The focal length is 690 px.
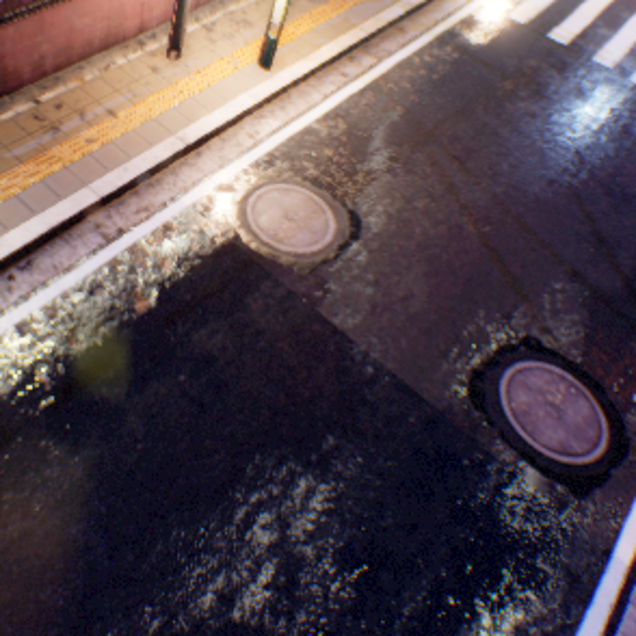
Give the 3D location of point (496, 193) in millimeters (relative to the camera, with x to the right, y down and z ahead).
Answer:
(2220, -1673, 9368)

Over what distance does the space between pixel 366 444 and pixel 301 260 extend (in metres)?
2.06

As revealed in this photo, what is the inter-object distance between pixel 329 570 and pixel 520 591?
1564 mm

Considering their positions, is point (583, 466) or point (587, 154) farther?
point (587, 154)

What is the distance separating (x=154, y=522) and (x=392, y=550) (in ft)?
6.42

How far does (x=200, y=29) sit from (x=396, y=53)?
320 cm

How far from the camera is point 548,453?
7.40 m

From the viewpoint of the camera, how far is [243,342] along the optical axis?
7.01m

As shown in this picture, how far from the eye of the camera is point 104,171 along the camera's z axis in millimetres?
7386

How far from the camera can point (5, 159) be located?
23.2 ft

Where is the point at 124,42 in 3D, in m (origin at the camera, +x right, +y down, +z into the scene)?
(-2.63, -3.76, 8.69)

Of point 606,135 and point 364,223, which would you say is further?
point 606,135

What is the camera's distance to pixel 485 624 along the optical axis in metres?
6.34

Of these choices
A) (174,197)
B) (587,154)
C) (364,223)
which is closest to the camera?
(174,197)

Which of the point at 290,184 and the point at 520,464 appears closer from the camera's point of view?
the point at 520,464

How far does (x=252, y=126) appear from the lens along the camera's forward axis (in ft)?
28.8

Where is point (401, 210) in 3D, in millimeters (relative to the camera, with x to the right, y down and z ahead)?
(963, -1355, 8693)

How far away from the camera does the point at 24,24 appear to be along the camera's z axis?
6975mm

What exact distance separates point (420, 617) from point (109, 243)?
14.1 ft

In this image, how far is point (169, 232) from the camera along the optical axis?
7.46 meters

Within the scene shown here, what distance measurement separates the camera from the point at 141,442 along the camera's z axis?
6154 mm

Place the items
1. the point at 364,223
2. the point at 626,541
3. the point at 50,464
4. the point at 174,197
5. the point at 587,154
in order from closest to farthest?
1. the point at 50,464
2. the point at 626,541
3. the point at 174,197
4. the point at 364,223
5. the point at 587,154

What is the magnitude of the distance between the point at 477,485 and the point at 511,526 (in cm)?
39
